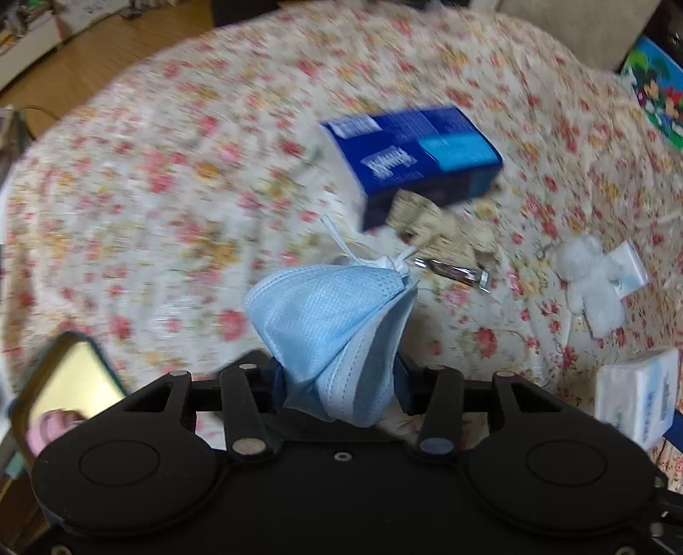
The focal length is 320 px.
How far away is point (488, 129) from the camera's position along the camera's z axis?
14.18 inches

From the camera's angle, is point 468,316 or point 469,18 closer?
point 468,316

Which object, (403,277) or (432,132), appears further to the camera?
(432,132)

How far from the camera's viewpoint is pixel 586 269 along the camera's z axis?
0.797ft

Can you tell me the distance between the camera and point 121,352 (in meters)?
0.232

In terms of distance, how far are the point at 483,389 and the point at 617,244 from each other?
17.03 inches

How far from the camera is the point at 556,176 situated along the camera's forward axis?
34.8 centimetres

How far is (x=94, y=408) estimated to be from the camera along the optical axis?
24.8cm

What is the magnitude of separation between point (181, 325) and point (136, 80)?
0.386 m

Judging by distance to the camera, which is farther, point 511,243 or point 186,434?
point 511,243

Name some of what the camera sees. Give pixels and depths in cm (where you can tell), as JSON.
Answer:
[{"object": "dark blue tissue box", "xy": [412, 155], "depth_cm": 24.7}, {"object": "floral bedspread", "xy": [170, 205], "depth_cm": 26.3}, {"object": "folded blue face mask", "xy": [331, 337], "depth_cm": 12.0}, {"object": "small white packet", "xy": [630, 266]}, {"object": "white plush toy", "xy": [591, 283], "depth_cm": 24.5}]

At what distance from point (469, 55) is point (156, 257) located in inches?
21.28

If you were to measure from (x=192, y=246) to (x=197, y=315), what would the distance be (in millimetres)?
62

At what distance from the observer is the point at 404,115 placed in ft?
0.882

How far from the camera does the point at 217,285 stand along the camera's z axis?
0.806 ft

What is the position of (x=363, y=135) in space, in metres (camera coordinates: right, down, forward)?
(0.016, -0.122, 0.253)

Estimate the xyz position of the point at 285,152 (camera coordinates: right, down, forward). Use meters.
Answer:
(-0.060, -0.129, 0.306)

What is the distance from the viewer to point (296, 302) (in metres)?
0.129
